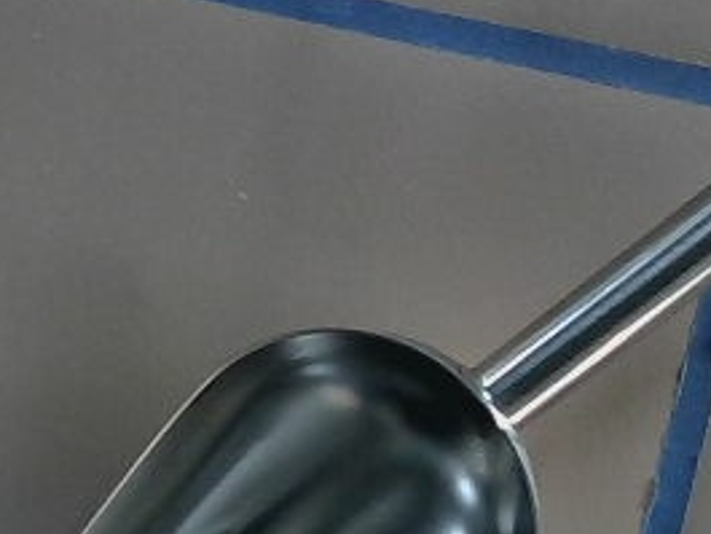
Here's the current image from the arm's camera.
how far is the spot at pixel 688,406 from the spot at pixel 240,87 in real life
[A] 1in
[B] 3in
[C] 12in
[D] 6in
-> D
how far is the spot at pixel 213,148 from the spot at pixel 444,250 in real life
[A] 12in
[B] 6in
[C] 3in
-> C
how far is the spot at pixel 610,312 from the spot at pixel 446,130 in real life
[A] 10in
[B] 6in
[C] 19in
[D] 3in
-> D
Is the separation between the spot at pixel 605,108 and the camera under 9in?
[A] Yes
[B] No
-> B
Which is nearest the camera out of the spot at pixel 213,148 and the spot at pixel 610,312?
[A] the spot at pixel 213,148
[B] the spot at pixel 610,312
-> B
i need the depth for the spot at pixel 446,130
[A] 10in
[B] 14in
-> B
